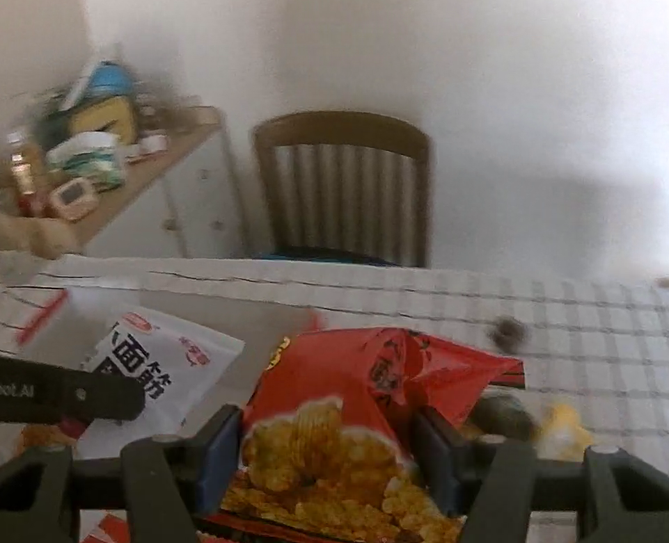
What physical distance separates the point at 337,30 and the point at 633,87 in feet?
2.136

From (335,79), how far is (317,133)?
5.06 inches

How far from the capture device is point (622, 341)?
465mm

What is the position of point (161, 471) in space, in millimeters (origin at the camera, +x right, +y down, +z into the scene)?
(-30, 34, 81)

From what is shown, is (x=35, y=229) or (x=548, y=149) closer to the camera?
(x=35, y=229)

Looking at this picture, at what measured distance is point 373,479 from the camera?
11.2 cm

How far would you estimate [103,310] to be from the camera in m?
0.466

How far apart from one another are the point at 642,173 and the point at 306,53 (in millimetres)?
812

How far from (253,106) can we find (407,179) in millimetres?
403

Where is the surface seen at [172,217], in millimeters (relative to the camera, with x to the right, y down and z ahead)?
(-322, -108, 995)

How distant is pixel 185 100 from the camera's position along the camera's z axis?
1.183 meters

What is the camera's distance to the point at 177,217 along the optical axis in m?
1.017

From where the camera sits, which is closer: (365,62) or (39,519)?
(39,519)

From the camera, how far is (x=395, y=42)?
1.021 metres

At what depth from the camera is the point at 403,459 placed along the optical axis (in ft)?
0.369

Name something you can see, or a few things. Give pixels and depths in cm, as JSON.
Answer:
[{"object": "box", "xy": [216, 309], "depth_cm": 42.3}, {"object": "checked tablecloth", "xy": [655, 378], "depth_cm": 41.6}, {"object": "yellow packet", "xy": [561, 423], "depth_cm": 34.6}, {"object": "red chip bag", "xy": [342, 420], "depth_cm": 11.9}, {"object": "cluttered sideboard", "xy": [119, 169], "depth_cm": 88.4}]

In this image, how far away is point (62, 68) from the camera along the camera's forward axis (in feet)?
3.448

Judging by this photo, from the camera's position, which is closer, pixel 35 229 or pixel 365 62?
pixel 35 229
